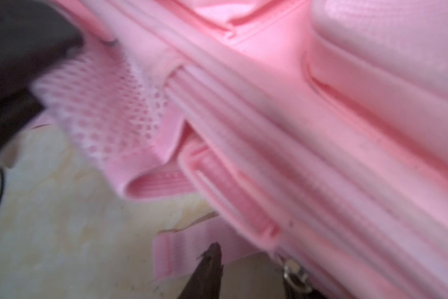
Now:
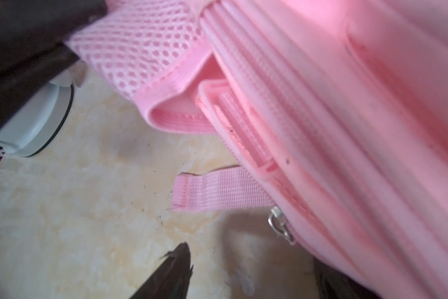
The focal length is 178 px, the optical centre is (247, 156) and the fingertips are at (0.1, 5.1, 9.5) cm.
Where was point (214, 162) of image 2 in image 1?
[201, 206]
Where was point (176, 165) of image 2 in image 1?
[164, 219]
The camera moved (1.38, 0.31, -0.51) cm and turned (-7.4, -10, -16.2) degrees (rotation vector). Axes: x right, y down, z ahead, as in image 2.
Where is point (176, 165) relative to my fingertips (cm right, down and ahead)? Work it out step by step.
Match in image 1: (164, 219)
Lens distortion: small, but non-square pixels can throw off triangulation
Estimated depth ≈ 15.1 cm
Right of the camera = (x - centre x) · depth / focal length = (176 - 247) · 15.1 / 178 = -6.0 cm
Down from the camera = (y - centre y) · depth / focal length = (165 - 156) · 15.1 / 178 = 0.8 cm
Offset = (right, down, depth) - fingertips = (-6.0, 0.8, 15.1) - (0.1, 5.1, 9.5) = (-6.1, -4.3, 5.6) cm
Between the fingers? no
